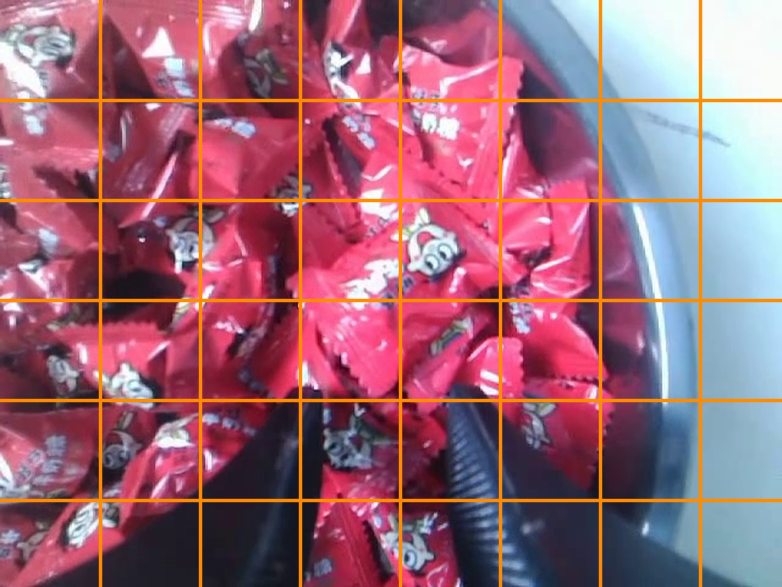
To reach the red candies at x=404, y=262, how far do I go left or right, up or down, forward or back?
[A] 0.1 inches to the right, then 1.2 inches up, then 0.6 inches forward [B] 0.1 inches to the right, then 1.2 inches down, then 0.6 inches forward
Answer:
A
